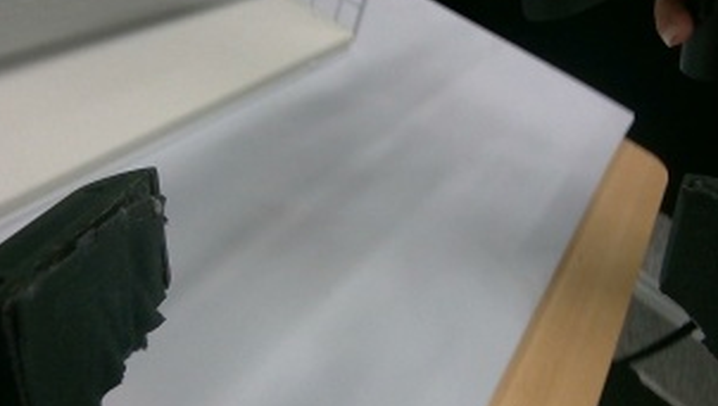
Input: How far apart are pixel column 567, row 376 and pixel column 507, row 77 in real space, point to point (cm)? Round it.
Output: ~29 cm
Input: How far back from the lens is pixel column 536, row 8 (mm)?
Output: ~138 mm
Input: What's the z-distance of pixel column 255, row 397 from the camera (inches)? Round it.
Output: ~9 in
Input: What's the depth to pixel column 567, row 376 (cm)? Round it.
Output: ~29 cm
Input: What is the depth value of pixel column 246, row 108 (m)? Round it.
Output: ~0.34 m
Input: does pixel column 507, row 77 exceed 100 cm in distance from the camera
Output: no
